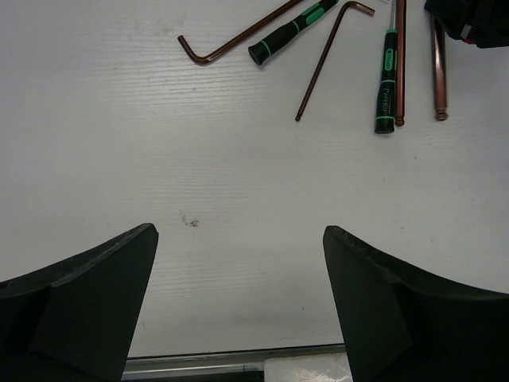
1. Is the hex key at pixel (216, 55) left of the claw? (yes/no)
yes
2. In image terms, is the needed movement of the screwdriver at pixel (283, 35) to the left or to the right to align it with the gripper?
left
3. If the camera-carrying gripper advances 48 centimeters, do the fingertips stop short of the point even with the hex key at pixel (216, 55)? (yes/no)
no
